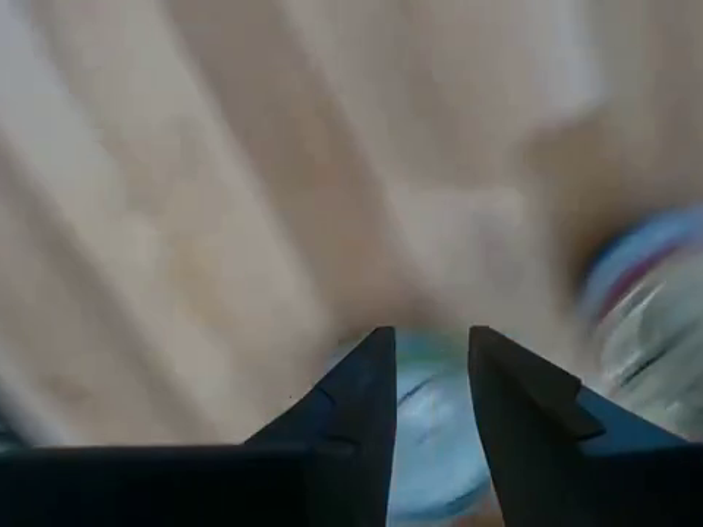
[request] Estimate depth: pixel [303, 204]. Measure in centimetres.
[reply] Pixel [303, 204] sits about 19.4 centimetres away.
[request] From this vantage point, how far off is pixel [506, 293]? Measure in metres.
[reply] Somewhere near 0.195 metres.
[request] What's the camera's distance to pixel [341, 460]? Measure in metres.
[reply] Its depth is about 0.051 metres.
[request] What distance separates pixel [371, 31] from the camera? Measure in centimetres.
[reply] I'd say 16.4 centimetres.
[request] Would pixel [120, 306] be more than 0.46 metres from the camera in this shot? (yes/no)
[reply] No
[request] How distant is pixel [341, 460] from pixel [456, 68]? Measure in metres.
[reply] approx 0.149 metres
